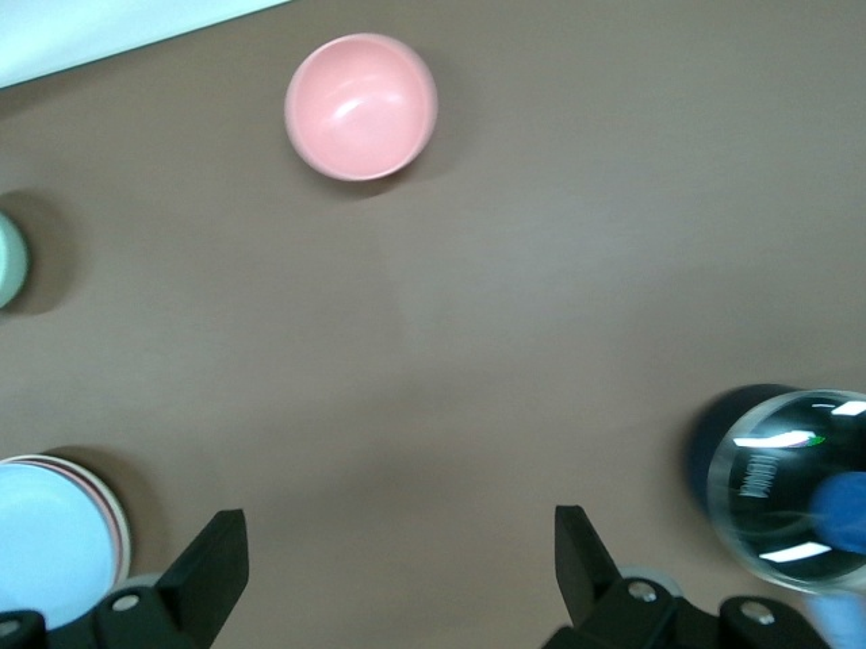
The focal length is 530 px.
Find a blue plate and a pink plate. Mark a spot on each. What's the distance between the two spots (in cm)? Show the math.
Blue plate: at (56, 533), depth ≈ 53.4 cm
Pink plate: at (361, 93), depth ≈ 52.5 cm
Gap across the image ≈ 54.8 cm
Depth gap = 53.4 - 52.5 = 0.9 cm
Distance = √(gap across the image² + depth gap²) = √(54.8² + 0.9²) = 54.8 cm
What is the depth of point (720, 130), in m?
0.521
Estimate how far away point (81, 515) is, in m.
0.531
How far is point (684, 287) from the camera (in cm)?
52.9
